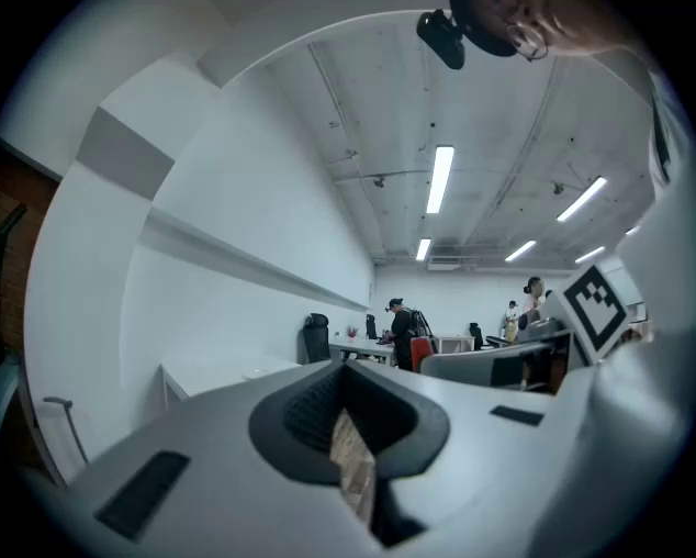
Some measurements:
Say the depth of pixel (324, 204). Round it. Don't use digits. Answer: one hundred ninety-two centimetres
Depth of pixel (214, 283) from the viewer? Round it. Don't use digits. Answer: eighty-five centimetres
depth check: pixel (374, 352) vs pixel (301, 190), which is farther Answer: pixel (374, 352)
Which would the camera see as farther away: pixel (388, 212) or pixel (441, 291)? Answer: pixel (441, 291)
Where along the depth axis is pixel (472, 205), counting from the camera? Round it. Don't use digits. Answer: two hundred sixty-two centimetres
